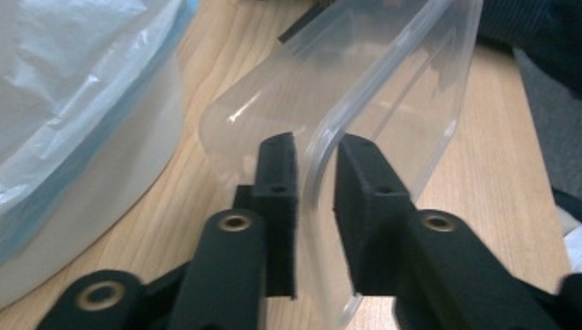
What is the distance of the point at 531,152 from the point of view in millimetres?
252

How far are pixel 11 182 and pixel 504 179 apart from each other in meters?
0.253

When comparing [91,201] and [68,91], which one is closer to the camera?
[68,91]

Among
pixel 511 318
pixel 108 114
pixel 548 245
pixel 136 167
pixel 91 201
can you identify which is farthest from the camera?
pixel 548 245

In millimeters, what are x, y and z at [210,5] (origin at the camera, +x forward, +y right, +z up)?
(313, -71, 139)

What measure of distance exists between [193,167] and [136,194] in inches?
1.45

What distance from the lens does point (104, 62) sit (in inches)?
3.98

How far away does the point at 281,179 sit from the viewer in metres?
0.085

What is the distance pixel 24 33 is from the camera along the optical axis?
3.24 inches

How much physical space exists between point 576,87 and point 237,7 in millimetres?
282

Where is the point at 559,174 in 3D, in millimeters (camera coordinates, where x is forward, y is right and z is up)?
(974, 695, -24)

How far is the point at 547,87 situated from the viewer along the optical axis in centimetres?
117.1

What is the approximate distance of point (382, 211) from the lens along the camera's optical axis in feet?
0.253

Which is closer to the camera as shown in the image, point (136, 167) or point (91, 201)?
point (91, 201)

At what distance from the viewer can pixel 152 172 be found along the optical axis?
19.8cm

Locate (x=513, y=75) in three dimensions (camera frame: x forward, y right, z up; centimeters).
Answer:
(29.8, 17.8, 7.2)

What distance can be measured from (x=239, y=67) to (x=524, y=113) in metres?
0.214

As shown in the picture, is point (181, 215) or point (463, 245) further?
point (181, 215)

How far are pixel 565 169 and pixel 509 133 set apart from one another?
3.029ft

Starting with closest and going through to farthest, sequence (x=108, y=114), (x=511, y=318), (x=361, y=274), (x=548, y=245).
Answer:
(x=511, y=318), (x=361, y=274), (x=108, y=114), (x=548, y=245)

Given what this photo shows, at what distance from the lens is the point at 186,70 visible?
26.5 cm

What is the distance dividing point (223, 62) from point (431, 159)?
162 millimetres

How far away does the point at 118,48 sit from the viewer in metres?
0.102
